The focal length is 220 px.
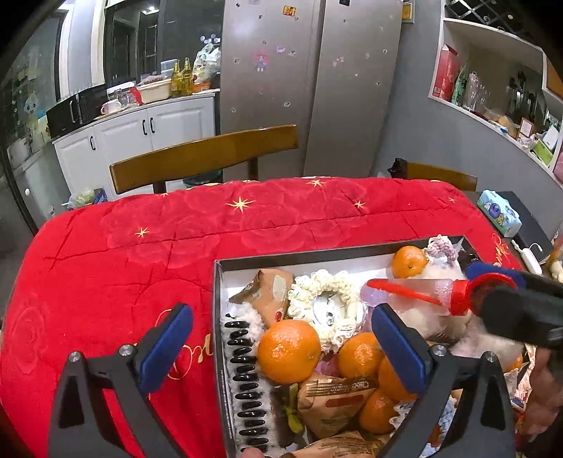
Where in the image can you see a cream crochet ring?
[325,300]

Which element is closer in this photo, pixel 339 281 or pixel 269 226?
pixel 339 281

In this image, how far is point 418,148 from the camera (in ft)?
2.898

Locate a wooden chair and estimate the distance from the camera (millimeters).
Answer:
(203,154), 493 millimeters

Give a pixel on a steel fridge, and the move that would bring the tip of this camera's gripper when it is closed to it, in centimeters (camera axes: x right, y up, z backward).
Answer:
(309,88), offset (12.8, 75.2, -69.5)

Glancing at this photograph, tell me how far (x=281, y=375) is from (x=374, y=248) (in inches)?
5.58

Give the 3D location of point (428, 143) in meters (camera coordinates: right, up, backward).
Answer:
(0.731, 0.490, -0.816)

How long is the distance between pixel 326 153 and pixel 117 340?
3.879 ft

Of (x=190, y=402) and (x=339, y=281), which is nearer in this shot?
(x=190, y=402)

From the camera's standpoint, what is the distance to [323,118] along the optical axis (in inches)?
37.38

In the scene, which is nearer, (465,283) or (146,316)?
(465,283)

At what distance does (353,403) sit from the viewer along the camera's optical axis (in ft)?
0.299

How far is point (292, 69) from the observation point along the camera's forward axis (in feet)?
2.428

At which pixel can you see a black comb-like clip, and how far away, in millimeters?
(247,388), 107 millimeters

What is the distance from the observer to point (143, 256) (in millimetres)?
203

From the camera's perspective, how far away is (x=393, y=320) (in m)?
0.087

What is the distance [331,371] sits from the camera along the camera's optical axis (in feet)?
0.416

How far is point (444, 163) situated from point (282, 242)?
99.4 cm

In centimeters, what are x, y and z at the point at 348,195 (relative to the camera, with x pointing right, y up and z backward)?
(10.2, 7.1, -31.6)

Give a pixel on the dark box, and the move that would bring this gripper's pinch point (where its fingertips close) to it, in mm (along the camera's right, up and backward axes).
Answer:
(217,313), offset (-44, -14, -6)

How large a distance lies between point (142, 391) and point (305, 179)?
0.334 m

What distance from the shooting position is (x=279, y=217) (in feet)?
0.871

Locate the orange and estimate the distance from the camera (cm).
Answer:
(288,351), 10.9 cm
